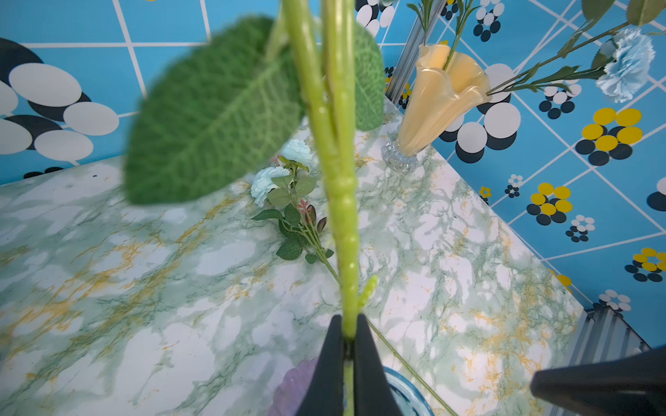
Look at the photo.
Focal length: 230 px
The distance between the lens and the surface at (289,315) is 345 millimetres.
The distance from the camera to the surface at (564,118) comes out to 476 millimetres.
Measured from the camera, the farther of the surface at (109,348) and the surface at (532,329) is the surface at (532,329).
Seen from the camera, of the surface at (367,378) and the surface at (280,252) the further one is the surface at (280,252).
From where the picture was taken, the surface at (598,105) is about 431 millimetres away.
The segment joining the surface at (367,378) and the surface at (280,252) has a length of 350 millimetres.
